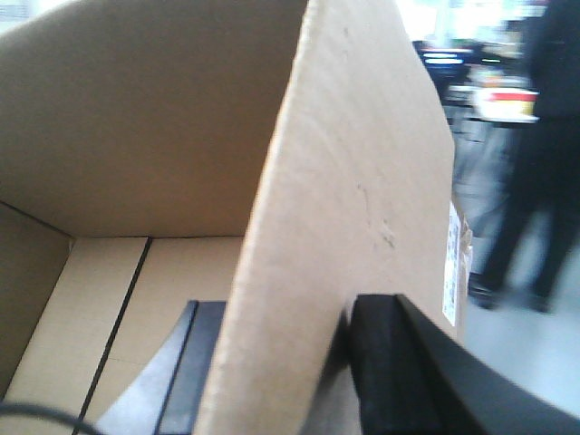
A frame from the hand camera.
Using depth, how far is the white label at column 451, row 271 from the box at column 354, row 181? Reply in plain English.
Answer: The estimated distance from the box at column 354, row 181 to the white label at column 451, row 271 is 16.8 cm.
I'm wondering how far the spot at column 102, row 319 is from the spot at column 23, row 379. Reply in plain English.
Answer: The direct distance between the spot at column 23, row 379 and the spot at column 102, row 319 works out to 8.5 cm.
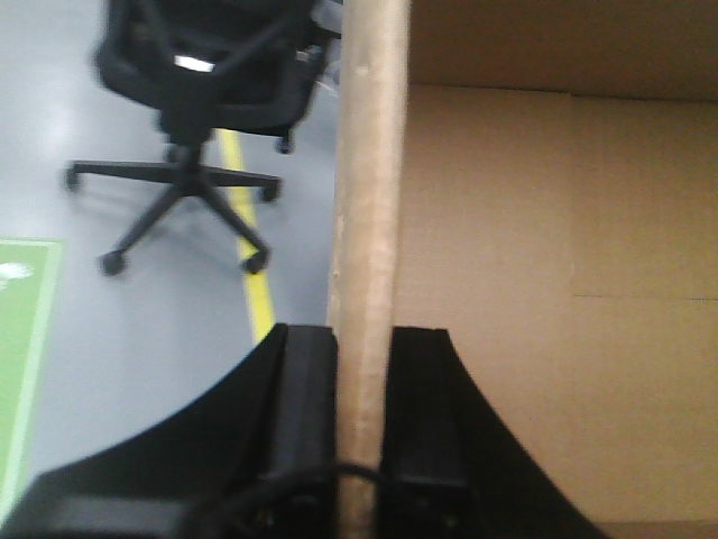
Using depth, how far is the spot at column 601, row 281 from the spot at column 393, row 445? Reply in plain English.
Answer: The estimated distance from the spot at column 393, row 445 to the spot at column 601, row 281 is 27.0 cm.
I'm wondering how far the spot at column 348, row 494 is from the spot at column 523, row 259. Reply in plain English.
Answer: The direct distance between the spot at column 523, row 259 and the spot at column 348, row 494 works out to 24.7 cm.
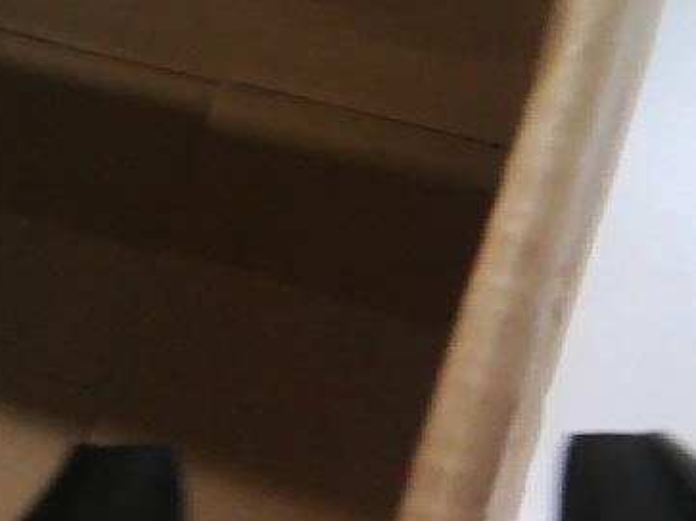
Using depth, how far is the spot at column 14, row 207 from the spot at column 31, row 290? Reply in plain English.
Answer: The estimated distance from the spot at column 31, row 290 to the spot at column 14, row 207 is 3.6 cm.
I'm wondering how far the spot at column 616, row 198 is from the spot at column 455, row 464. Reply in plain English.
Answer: The direct distance between the spot at column 455, row 464 and the spot at column 616, row 198 works out to 28.4 cm.
